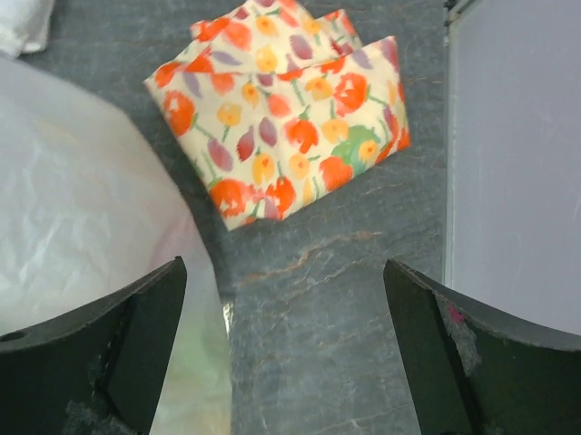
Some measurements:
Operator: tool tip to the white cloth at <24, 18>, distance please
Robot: roughly 35.7cm
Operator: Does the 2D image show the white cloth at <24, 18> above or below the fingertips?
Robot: above
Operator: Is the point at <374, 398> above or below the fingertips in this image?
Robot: below
